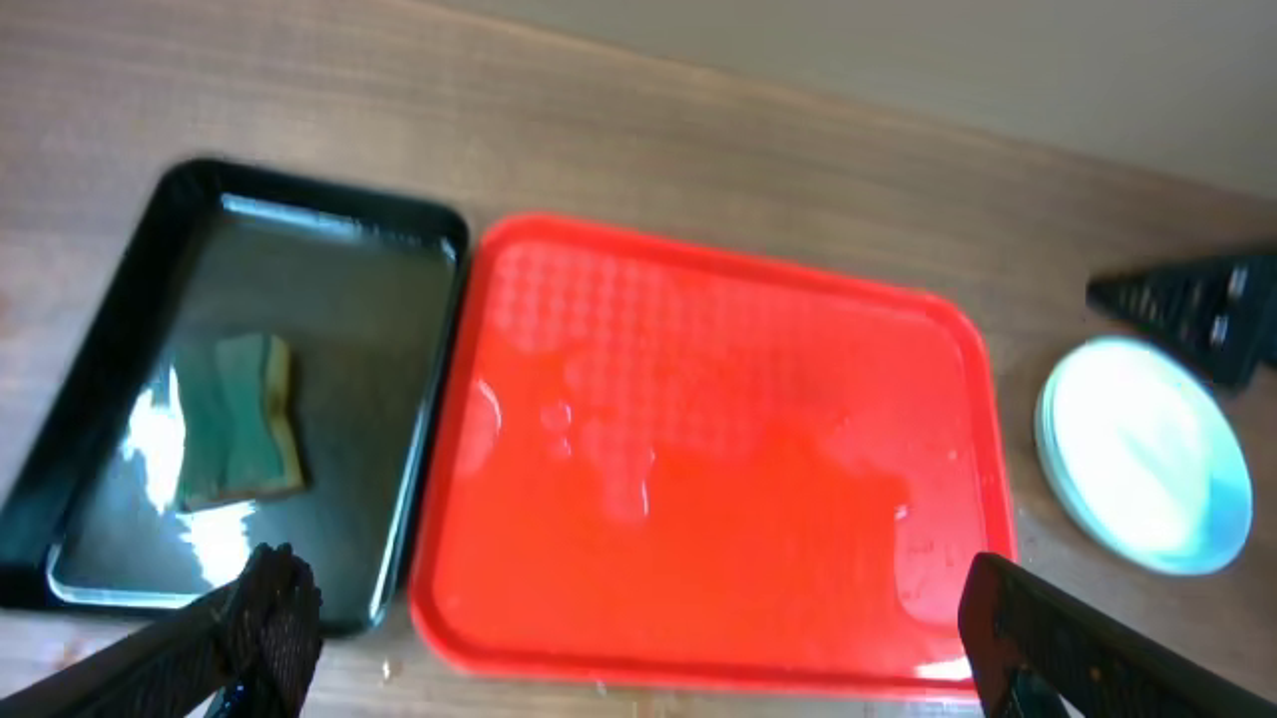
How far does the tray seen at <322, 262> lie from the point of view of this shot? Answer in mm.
Approximately 426 mm.
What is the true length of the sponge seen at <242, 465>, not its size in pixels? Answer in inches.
Approximately 3.6 in.
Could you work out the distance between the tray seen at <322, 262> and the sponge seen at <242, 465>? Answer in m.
Approximately 0.143 m.
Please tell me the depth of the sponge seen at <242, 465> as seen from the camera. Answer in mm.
Approximately 352 mm.
